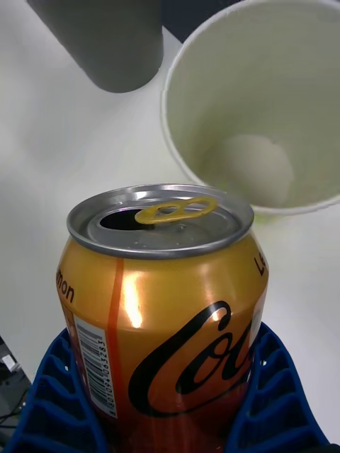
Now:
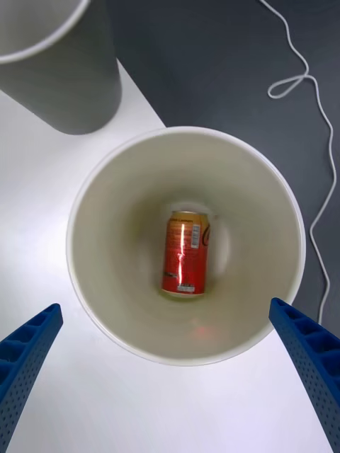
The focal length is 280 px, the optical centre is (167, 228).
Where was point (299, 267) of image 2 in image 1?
out of view
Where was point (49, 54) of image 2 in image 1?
out of view
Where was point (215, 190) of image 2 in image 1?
[278, 100]
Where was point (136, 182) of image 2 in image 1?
[205, 92]
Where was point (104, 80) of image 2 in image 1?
[153, 26]
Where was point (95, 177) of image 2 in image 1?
[179, 65]
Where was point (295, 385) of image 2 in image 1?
out of view
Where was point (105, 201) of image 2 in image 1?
[182, 105]
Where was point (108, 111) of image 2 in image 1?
[154, 66]
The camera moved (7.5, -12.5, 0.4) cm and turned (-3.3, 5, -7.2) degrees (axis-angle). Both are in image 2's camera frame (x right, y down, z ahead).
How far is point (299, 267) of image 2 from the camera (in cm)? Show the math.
Match in image 1: out of view, so can't triangulate
Depth by eye ~ 23.7 cm
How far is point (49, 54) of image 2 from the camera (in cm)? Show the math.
Match in image 1: out of view, so can't triangulate
Depth by eye ~ 28.8 cm
